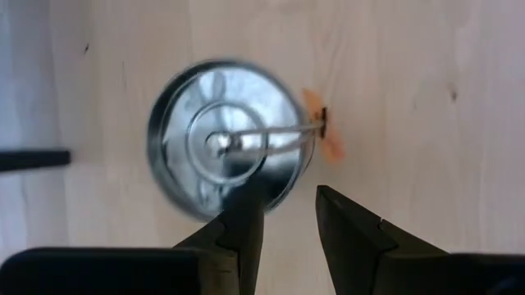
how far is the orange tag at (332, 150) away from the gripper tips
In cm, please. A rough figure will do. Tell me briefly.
approx 10 cm
